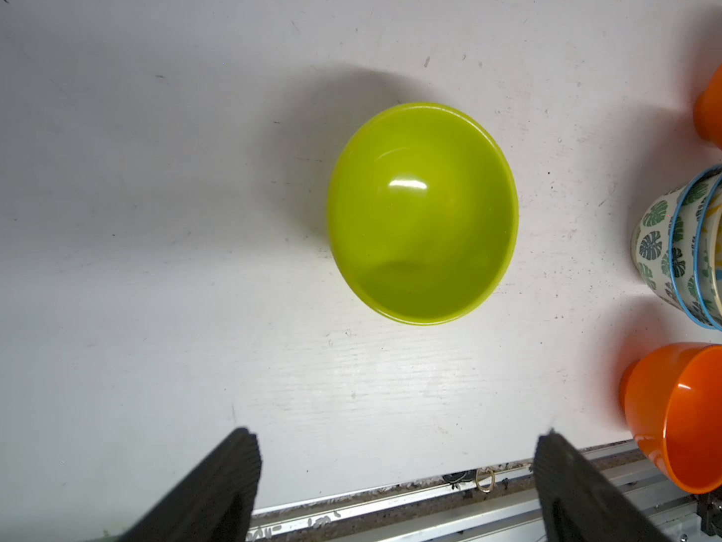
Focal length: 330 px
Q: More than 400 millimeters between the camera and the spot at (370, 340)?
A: No.
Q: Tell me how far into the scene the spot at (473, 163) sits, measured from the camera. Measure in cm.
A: 19.2 centimeters.
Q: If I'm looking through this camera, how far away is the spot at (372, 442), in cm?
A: 24.3 centimeters.
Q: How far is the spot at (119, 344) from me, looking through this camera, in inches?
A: 8.2 inches.
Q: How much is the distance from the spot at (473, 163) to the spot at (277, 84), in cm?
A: 12.9 centimeters.
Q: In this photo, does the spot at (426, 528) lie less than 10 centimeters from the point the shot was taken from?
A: No.
